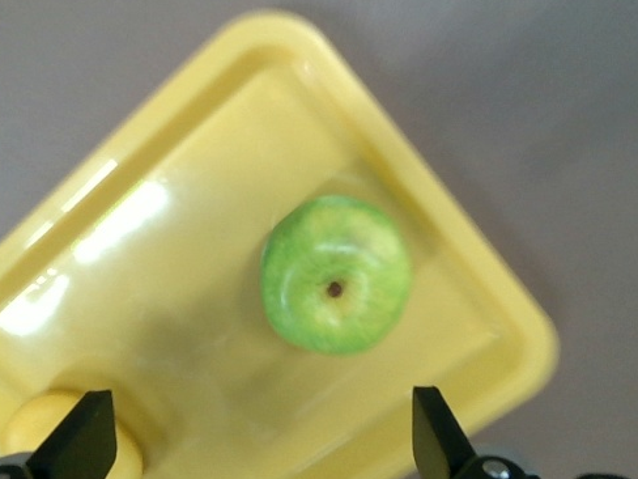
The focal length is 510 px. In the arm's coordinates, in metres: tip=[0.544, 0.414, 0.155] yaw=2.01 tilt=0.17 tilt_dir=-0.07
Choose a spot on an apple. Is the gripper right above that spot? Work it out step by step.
Apple: at (336, 270)
Spot straight below the gripper: (287, 291)
Offset right in the picture ≈ 0.023 m
Offset up in the picture ≈ 0.011 m
Picture right, in the arm's axes = (cos(yaw), sin(yaw)) = (cos(2.01), sin(2.01)) = (-0.425, 0.905)
Picture up, in the arm's axes = (-sin(yaw), cos(yaw)) = (-0.905, -0.425)
Move = offset right · picture right + offset up · picture up = 0.023 · (-0.425, 0.905) + 0.011 · (-0.905, -0.425) = (-0.020, 0.016) m
New position = tip + move = (0.544, 0.414) + (-0.020, 0.016) = (0.524, 0.430) m
Length of the move = √((-0.020)² + 0.016²) = 0.026 m
Lined up (within 0.02 m)? 0.026 ≥ 0.02, so no
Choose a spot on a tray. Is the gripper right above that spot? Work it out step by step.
Tray: at (120, 289)
Spot straight below the gripper: (287, 291)
Offset right in the picture ≈ -0.113 m
Offset up in the picture ≈ -0.029 m
Picture right, in the arm's axes = (cos(yaw), sin(yaw)) = (cos(2.01), sin(2.01)) = (-0.425, 0.905)
Picture up, in the arm's axes = (-sin(yaw), cos(yaw)) = (-0.905, -0.425)
Move = offset right · picture right + offset up · picture up = -0.113 · (-0.425, 0.905) + (-0.029) · (-0.905, -0.425) = (0.074, -0.090) m
New position = tip + move = (0.544, 0.414) + (0.074, -0.090) = (0.618, 0.324) m
Length of the move = √(0.074² + (-0.090)²) = 0.117 m
Lined up (within 0.02 m)? 0.117 ≥ 0.02, so no
